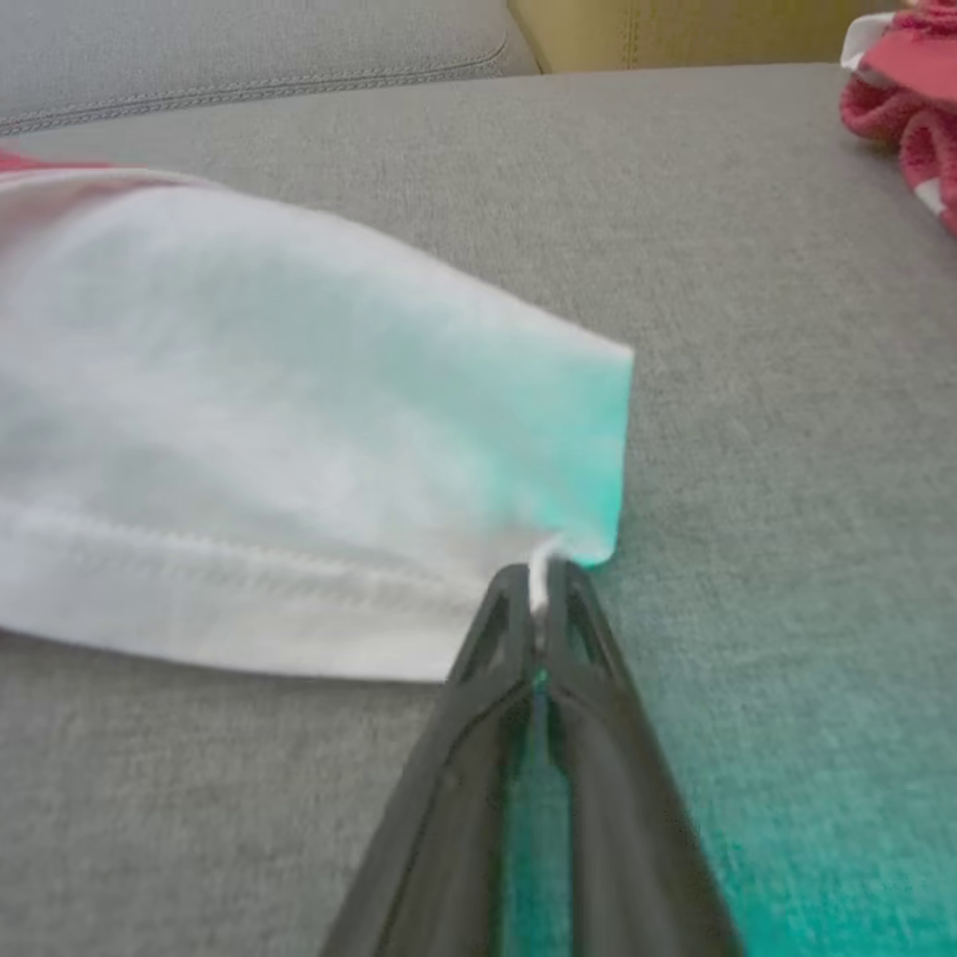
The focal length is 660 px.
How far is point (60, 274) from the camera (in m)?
0.10
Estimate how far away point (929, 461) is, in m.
0.12
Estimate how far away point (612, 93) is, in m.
0.24
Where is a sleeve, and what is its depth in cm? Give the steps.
Pixel: (145, 412)
Endpoints: (125, 650), (199, 179)
Size in the image = √((199 - 125)² + (650 - 179)²) = 477 px
Real size ≈ 7.6 cm
Distance from the camera = focal length · real size / size in the image = 660 · 7.6 / 477 = 10.5 cm
